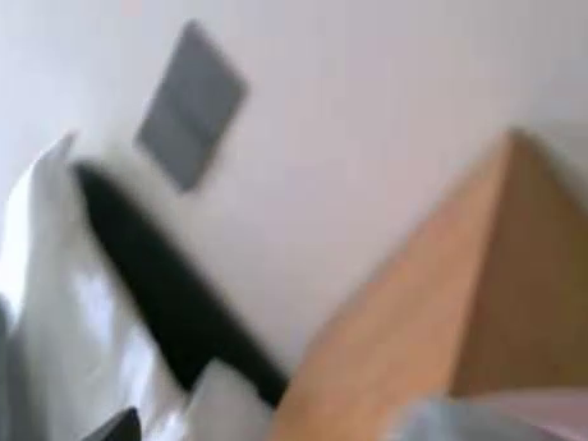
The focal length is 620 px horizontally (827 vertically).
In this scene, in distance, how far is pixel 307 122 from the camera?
75.5 centimetres

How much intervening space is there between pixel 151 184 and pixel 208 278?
131 mm

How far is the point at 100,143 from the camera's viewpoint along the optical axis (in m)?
0.919

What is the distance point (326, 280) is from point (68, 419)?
36.8 cm

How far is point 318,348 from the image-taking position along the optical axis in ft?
2.697

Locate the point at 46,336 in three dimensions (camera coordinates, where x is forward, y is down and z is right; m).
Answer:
(0.851, 0.118, -0.328)

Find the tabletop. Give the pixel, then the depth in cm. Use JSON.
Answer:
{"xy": [448, 304], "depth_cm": 50.0}

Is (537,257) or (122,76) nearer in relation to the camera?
(537,257)

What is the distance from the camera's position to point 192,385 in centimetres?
92.5

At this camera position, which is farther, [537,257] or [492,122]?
[492,122]

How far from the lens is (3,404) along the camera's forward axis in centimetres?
78.3

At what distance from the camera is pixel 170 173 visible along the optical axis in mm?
879

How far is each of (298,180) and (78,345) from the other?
34.2cm

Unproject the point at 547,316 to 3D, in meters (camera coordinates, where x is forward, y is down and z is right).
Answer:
(0.514, 0.062, 0.219)

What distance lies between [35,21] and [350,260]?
0.484m

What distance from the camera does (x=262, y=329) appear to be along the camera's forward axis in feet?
3.075

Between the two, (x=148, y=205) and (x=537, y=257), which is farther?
(x=148, y=205)

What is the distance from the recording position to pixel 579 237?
0.609 metres
